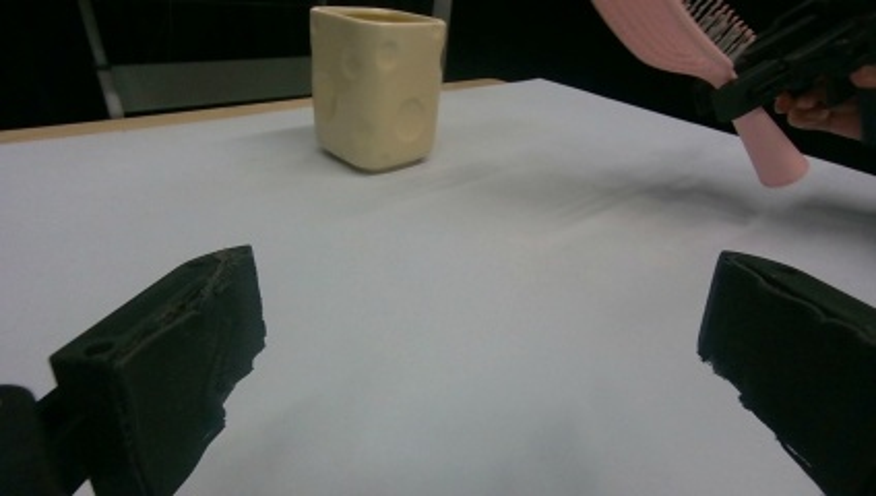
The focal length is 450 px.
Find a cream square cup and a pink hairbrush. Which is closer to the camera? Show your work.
Cream square cup: pixel (374, 46), depth ≈ 30.3 cm
Pink hairbrush: pixel (684, 36), depth ≈ 27.1 cm
Depths: 27.1 < 30.3
Closer: pink hairbrush
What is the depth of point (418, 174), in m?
0.368
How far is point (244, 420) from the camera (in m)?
0.164
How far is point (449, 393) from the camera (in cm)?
18.5
